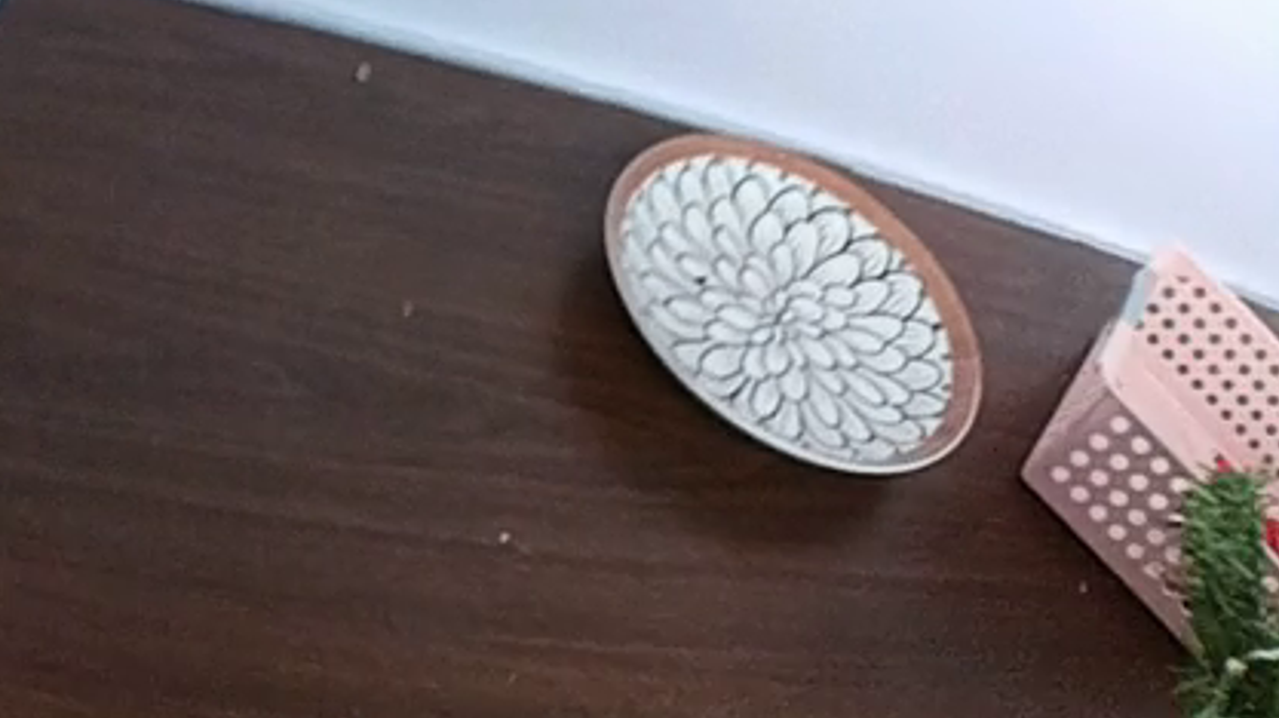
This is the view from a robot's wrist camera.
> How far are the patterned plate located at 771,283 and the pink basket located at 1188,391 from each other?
33.0 cm
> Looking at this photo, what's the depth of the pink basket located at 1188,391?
Somewhere near 57.4 cm.
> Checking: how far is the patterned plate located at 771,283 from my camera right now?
50.9 cm from the camera.
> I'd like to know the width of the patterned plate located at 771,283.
Somewhere near 20.3 cm.
